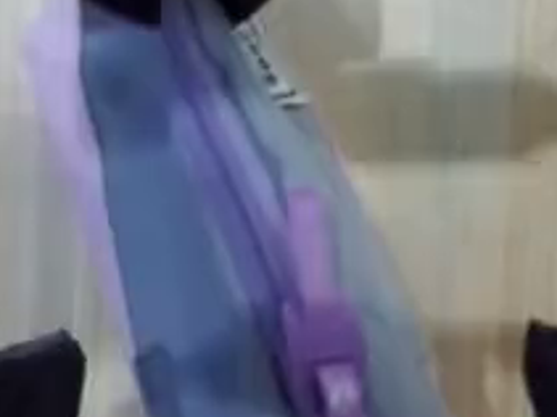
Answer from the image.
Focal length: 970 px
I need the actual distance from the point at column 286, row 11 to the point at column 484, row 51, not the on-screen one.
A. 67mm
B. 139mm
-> A
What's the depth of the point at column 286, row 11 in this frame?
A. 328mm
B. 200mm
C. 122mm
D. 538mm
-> A
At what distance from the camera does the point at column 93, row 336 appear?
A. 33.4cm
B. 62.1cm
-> A
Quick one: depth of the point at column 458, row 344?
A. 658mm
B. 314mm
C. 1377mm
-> B
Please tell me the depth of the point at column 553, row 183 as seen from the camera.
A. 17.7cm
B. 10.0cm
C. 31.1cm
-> C
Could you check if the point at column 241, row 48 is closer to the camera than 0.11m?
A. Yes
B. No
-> B
